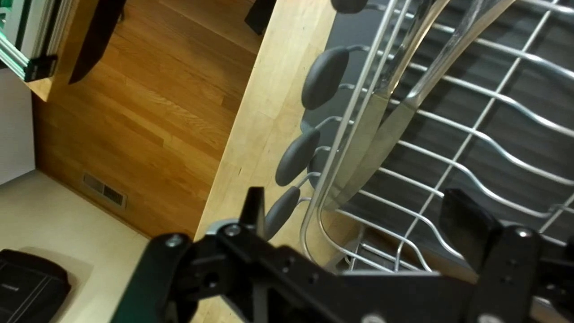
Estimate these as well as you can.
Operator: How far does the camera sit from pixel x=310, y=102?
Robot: The depth is 201 millimetres.
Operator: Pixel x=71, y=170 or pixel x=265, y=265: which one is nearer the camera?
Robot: Closer: pixel x=265, y=265
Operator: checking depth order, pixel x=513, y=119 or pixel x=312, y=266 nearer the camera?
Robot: Should be pixel x=312, y=266.
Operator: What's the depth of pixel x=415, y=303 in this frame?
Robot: Depth: 85 millimetres.
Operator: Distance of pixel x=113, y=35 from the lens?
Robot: Roughly 1507 millimetres from the viewpoint.
